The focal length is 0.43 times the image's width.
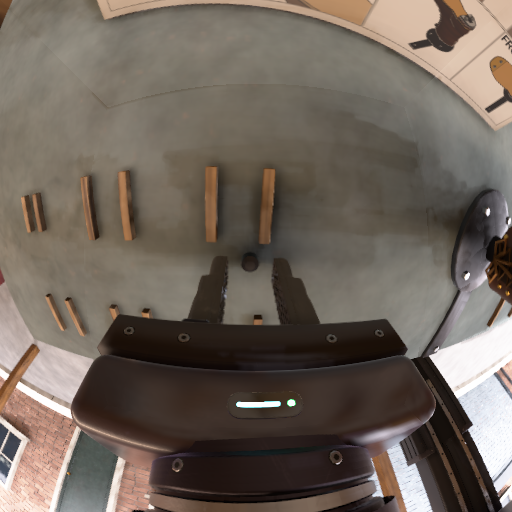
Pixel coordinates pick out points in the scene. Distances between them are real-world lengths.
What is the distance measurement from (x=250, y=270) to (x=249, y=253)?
13 mm

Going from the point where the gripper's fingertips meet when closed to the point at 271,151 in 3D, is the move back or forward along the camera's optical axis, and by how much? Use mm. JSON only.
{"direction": "back", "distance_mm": 21}

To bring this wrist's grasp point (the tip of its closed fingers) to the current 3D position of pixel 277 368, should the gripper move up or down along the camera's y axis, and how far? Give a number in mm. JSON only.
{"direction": "down", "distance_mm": 24}

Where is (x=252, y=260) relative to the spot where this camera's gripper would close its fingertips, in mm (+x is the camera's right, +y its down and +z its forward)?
(2, -6, 4)

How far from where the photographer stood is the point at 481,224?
15.7 cm

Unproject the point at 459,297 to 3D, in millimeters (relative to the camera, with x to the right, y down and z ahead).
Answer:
(286, 58, 211)

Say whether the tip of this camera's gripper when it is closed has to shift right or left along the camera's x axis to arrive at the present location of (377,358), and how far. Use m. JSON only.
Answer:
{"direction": "right", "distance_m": 0.046}

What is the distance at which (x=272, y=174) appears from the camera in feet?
0.47

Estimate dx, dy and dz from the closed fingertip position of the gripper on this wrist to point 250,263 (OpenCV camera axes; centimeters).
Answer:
(0.0, -0.4, 0.4)

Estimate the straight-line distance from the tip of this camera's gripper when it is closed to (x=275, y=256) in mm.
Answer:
26

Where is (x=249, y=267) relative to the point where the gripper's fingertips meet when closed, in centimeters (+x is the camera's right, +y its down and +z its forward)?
(-0.1, -0.1, 0.6)

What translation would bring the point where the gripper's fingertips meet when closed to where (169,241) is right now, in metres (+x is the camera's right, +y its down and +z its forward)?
(-0.066, -0.021, 0.004)

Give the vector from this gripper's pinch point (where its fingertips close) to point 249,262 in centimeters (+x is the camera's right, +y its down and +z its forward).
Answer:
(-0.1, -0.5, 0.4)

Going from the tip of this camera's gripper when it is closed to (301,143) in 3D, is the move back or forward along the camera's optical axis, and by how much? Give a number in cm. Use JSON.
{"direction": "back", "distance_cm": 2.3}

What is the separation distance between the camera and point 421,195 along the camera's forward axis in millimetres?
158

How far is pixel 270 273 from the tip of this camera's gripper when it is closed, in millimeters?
27

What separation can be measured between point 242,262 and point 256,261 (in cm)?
1.1

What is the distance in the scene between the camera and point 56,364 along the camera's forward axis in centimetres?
145.5

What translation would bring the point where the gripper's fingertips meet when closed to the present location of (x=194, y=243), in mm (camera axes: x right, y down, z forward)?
(-45, -19, 6)
